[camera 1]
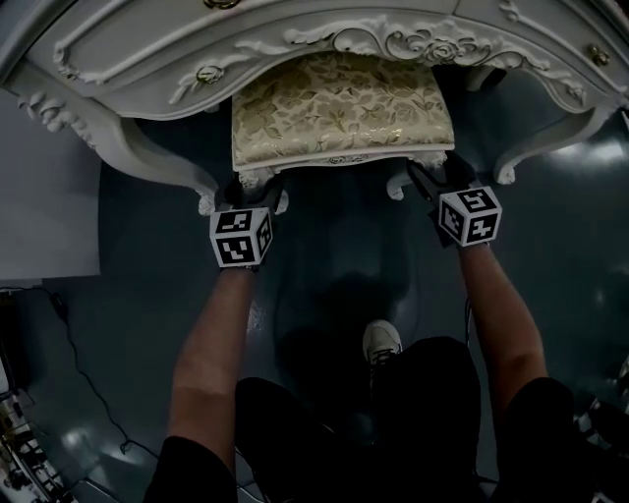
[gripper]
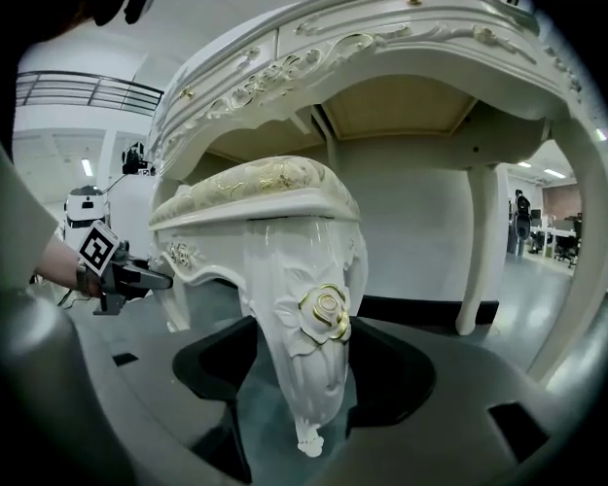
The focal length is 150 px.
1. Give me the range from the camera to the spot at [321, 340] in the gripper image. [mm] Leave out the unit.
65
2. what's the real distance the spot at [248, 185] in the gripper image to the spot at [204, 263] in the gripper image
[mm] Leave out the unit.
78
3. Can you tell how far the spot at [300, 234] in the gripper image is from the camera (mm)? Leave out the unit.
79
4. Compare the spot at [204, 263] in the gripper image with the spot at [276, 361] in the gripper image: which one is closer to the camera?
spot at [276, 361] in the gripper image
